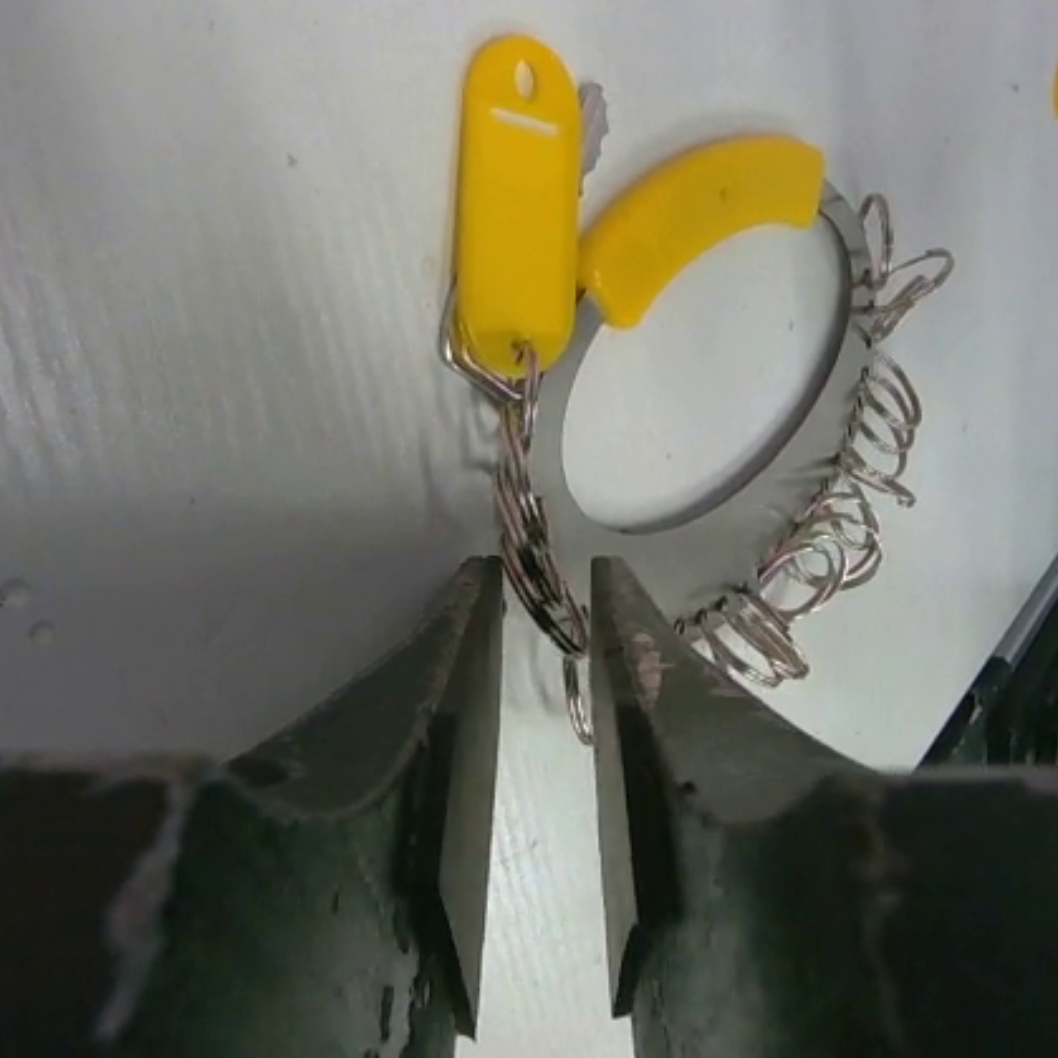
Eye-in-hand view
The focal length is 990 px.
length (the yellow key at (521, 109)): 4.8cm.
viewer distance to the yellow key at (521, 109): 14.0cm.
